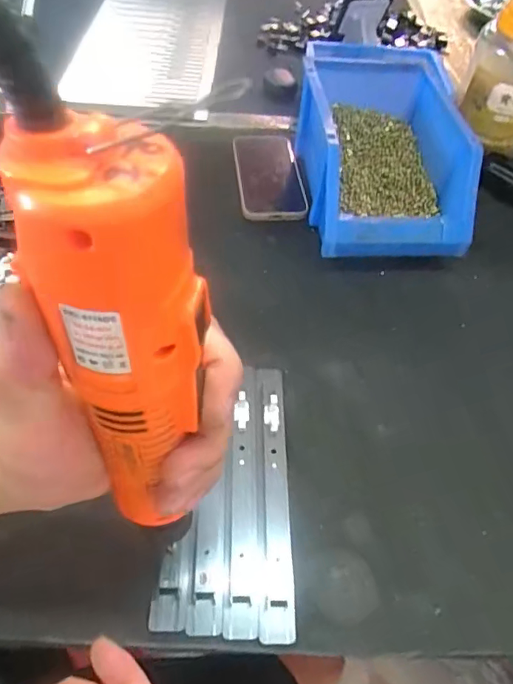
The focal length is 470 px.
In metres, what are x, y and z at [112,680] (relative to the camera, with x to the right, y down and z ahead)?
(-0.077, 0.181, 0.253)

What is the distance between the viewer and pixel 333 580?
334 mm

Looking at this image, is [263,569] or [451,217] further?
[451,217]

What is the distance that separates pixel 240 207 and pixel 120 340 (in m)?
0.45

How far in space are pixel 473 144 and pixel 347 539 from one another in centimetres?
40.1

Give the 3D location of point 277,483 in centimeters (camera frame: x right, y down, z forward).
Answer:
(1.6, 10.6, 35.7)

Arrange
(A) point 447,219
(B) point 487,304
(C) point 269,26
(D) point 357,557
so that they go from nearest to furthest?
(D) point 357,557
(A) point 447,219
(B) point 487,304
(C) point 269,26

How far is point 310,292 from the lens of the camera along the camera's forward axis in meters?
0.53

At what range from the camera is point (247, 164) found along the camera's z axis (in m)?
0.59

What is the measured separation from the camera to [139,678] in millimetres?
255

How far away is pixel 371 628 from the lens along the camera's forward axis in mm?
318

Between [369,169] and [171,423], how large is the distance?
0.48 m

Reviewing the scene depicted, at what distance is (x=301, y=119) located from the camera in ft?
2.00

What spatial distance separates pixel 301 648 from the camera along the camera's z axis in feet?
1.02

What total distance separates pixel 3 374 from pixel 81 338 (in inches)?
1.31

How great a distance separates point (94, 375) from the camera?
14.6 centimetres

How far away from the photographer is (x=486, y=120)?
608mm

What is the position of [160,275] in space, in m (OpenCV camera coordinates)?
(-0.025, -0.017, 0.123)

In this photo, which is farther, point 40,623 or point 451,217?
point 451,217

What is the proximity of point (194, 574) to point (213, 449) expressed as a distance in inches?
6.71

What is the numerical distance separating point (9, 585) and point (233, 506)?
0.16m

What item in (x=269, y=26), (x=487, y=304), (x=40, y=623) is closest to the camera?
(x=40, y=623)

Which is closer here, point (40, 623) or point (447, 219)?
point (40, 623)
